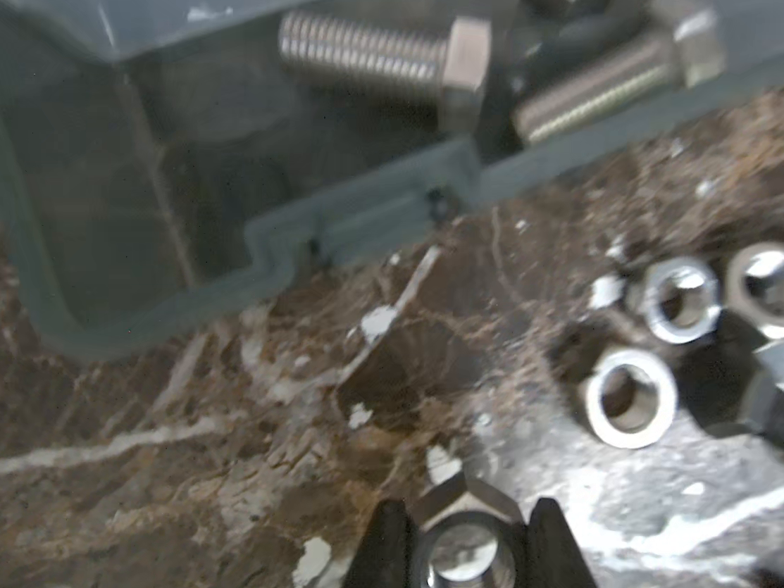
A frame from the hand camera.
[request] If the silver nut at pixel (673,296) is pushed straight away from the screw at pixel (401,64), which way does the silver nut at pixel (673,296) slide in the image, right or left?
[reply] right
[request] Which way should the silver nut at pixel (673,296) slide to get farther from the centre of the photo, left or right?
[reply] right
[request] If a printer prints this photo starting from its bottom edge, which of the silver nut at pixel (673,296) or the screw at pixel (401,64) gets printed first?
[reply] the silver nut
